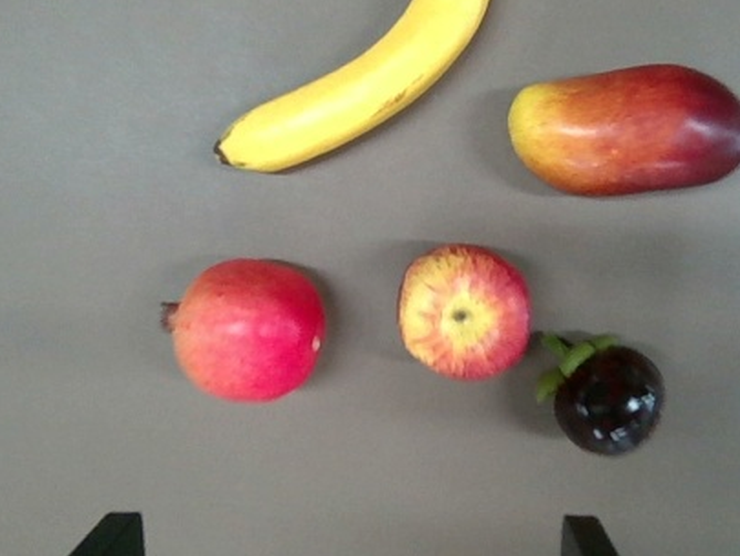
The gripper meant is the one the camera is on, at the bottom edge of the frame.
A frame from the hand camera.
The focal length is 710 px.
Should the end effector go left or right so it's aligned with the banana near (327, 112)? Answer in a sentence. The side of the gripper that the banana near (327, 112) is on is the left.
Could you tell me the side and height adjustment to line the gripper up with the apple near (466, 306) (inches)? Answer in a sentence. Relative to where the gripper currently aims, the apple near (466, 306) lies 1.8 in to the right and 1.4 in up.
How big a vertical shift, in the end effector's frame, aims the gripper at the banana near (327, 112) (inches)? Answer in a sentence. On the wrist cam picture, the banana near (327, 112) is away from where the fingers aim, vertically, by 5.2 in up.
